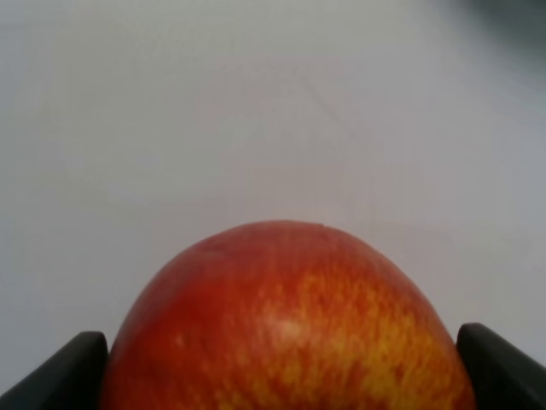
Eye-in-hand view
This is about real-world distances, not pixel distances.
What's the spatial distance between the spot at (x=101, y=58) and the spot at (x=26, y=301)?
2.9 inches

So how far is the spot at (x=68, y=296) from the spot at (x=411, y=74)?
4.5 inches

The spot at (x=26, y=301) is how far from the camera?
6.0 inches

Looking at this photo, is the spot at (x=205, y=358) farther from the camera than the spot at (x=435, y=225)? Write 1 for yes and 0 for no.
0

